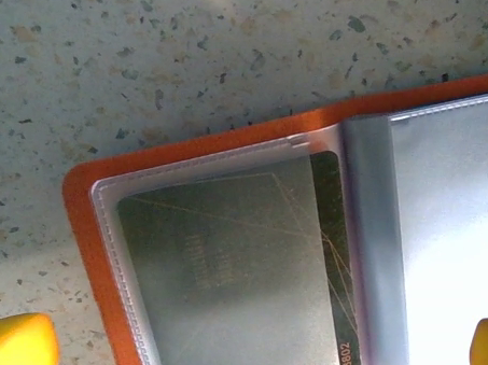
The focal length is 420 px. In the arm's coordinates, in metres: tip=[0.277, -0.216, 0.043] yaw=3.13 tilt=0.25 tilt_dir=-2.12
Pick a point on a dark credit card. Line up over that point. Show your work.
Dark credit card: pixel (235, 325)
Going straight down, the gripper lands at: (254, 300)
Offset right in the image ≈ -0.005 m
Offset up in the image ≈ -0.007 m
Image right, in the arm's axes = (cos(yaw), sin(yaw)) = (cos(3.13), sin(3.13)) = (-1.000, 0.012)
Image up, in the arm's axes = (-sin(yaw), cos(yaw)) = (-0.012, -1.000)
Move = offset right × image right + offset up × image up = -0.005 × (-1.000, 0.012) + (-0.007) × (-0.012, -1.000) = (0.005, 0.007) m
New position = tip + move = (0.277, -0.216) + (0.005, 0.007) = (0.282, -0.209) m
Length of the move = √(0.005² + 0.007²) = 0.009 m
Lined up before the move (within 0.02 m)? 0.009 < 0.02, so yes
